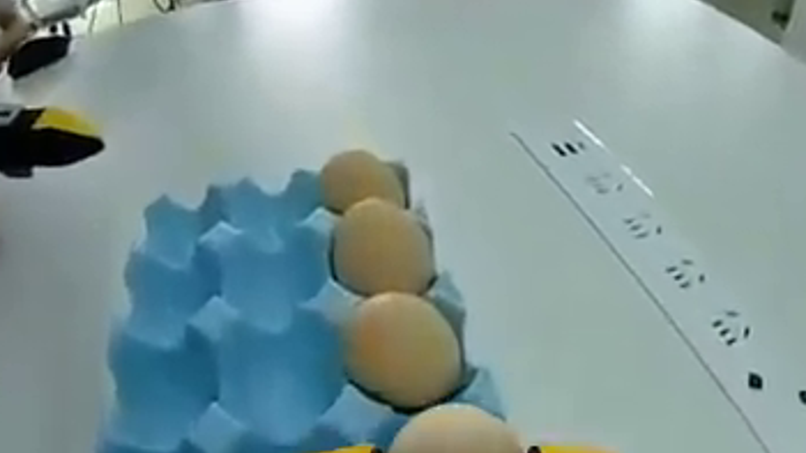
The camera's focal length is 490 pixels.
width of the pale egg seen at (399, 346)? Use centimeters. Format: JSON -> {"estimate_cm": 3.9}
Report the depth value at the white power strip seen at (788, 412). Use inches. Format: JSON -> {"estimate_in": 7.4}
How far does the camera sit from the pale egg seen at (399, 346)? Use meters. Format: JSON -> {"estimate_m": 0.156}
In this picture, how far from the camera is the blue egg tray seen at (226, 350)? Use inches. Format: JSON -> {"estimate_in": 6.3}
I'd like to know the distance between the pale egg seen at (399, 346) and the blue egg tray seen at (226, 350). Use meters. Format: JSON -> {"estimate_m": 0.066}
